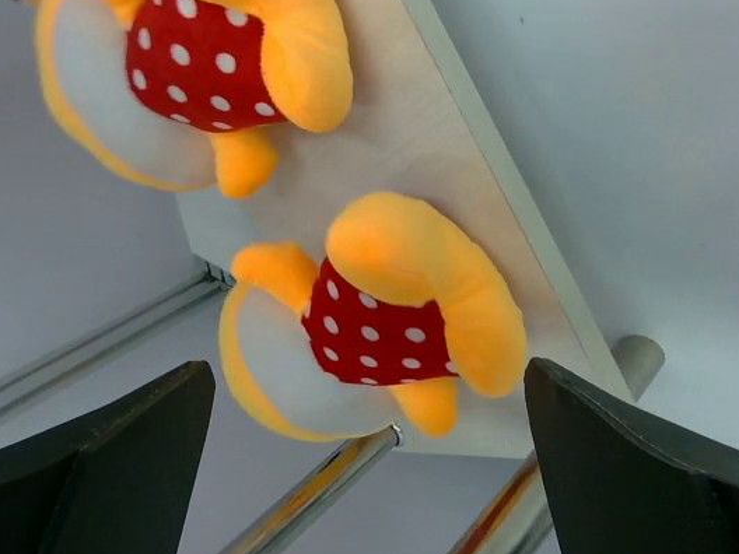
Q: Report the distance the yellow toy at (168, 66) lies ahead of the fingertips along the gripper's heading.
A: 13.9 cm
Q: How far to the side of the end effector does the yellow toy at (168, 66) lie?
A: Left by 8.4 cm
